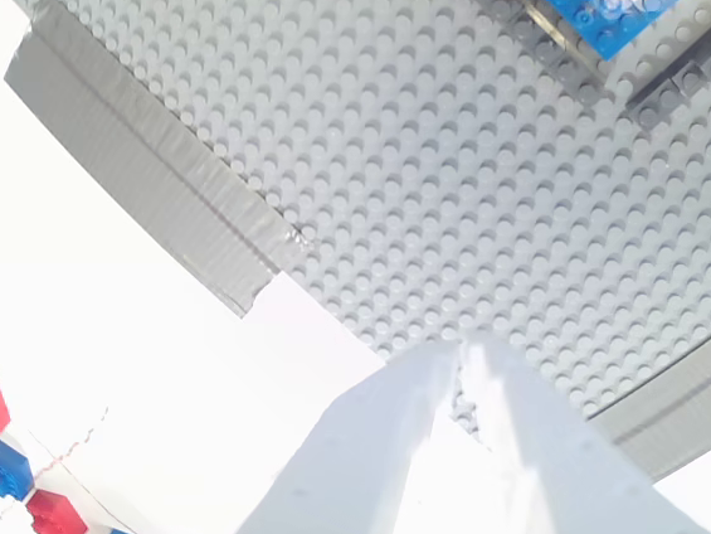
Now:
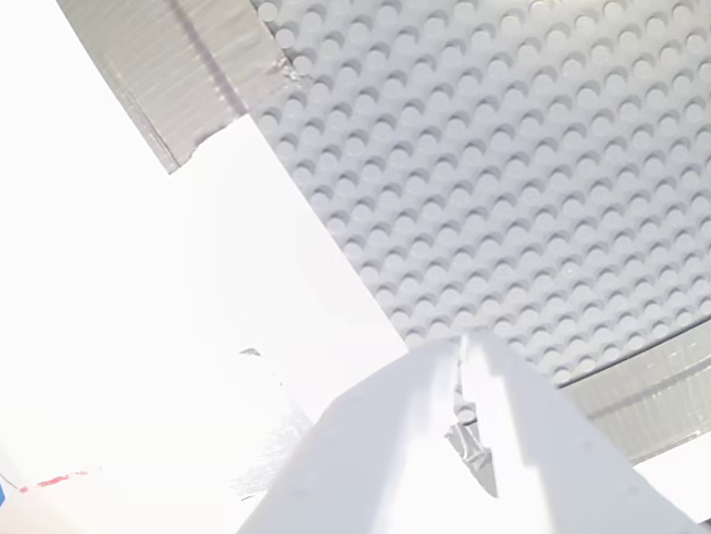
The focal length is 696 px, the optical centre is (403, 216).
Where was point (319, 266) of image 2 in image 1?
[365, 368]
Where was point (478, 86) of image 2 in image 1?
[438, 223]
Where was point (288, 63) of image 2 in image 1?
[298, 233]
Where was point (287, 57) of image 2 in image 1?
[296, 229]
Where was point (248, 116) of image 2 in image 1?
[283, 272]
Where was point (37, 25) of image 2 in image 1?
[112, 226]
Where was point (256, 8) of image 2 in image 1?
[264, 198]
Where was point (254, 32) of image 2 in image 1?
[268, 215]
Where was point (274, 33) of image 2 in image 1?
[282, 213]
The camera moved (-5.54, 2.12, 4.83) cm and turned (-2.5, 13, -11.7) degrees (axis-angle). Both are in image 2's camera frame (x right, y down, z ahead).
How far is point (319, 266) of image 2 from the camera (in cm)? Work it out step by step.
In image 1: (365, 368)
Lens distortion: small
Without the rotation = (365, 368) rotated by (2.5, -13, 11.7) degrees = (175, 315)
Shift in x = 175 − 319 = -144 px
Pixels from centre = 175 − 403 = -228 px
Depth = (focal length × move right − pixels from centre × move ahead) ÷ shift = (696 × (-5.54) − (-228) × 4.83) ÷ (-144) = (-3855.84 − (-1101.24)) ÷ (-144) = -2754.6 ÷ (-144) = 19.1 cm
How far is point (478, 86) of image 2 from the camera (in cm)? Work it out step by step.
In image 1: (438, 223)
Lens distortion: small
Without the rotation = (438, 223) rotated by (2.5, -13, 11.7) degrees = (281, 183)
Shift in x = 281 − 478 = -197 px
Pixels from centre = 281 − 403 = -122 px
Depth = (focal length × move right − pixels from centre × move ahead) ÷ shift = (696 × (-5.54) − (-122) × 4.83) ÷ (-197) = (-3855.84 − (-589.26)) ÷ (-197) = -3266.58 ÷ (-197) = 16.6 cm
